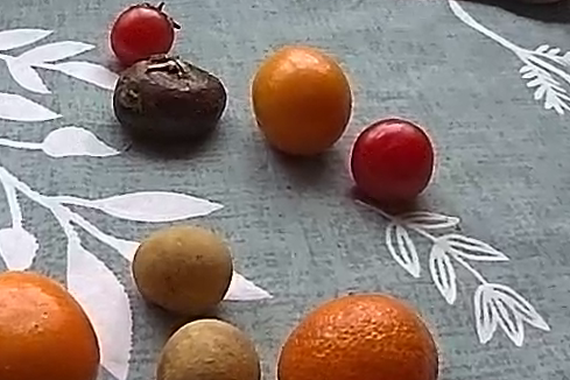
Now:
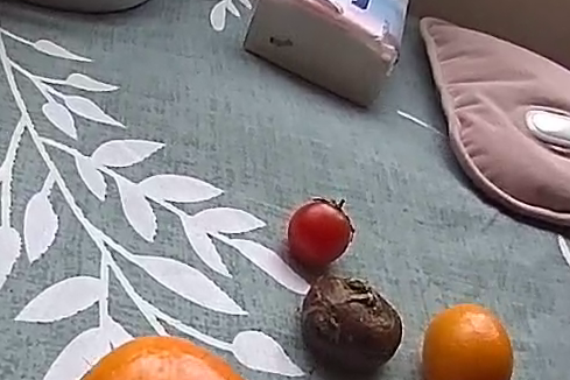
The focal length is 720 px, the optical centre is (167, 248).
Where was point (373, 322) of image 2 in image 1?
[177, 85]
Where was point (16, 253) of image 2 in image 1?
out of view
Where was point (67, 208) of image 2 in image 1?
out of view
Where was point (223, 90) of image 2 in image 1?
out of view
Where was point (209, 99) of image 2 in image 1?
out of view
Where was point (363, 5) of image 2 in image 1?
out of view
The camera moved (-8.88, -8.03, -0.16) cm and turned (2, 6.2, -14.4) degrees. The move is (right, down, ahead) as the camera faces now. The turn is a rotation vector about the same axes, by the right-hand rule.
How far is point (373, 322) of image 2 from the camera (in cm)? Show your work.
Match in image 1: (177, 85)
Lens distortion: too large to triangulate
Depth by eye: about 26.6 cm
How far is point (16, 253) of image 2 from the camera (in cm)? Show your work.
Match in image 1: out of view, so can't triangulate
Depth by eye: about 26.4 cm
